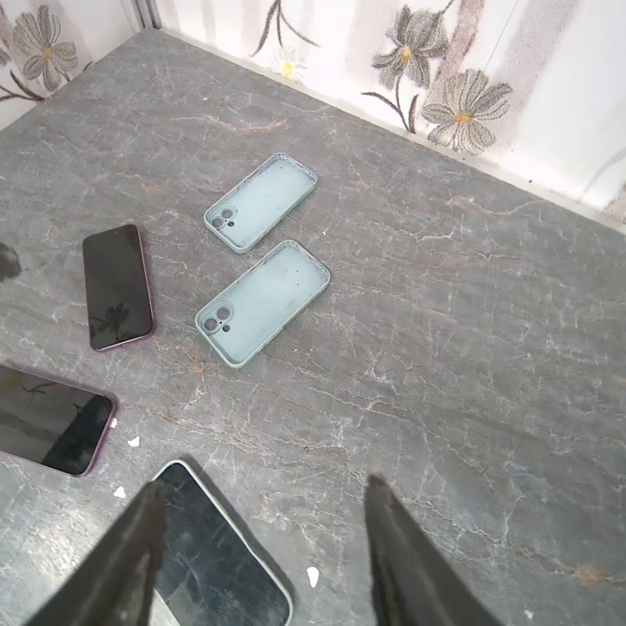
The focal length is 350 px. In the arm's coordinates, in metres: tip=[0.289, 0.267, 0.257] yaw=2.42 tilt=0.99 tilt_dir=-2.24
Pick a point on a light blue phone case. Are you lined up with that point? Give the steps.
Light blue phone case: at (245, 316)
Spot straight below the gripper: (281, 511)
Gap right in the picture ≈ -0.032 m
Gap up in the picture ≈ 0.176 m
Picture right, in the arm's axes = (cos(yaw), sin(yaw)) = (cos(2.42), sin(2.42)) = (-0.751, 0.661)
Picture up, in the arm's axes = (-sin(yaw), cos(yaw)) = (-0.661, -0.751)
Move = gap right × picture right + gap up × picture up = -0.032 × (-0.751, 0.661) + 0.176 × (-0.661, -0.751) = (-0.092, -0.153) m
Target = tip + move = (0.289, 0.267) + (-0.092, -0.153) = (0.197, 0.114) m
Distance to move = √((-0.092)² + (-0.153)²) = 0.179 m
Lined up (within 0.02 m)? 0.179 ≥ 0.02, so no
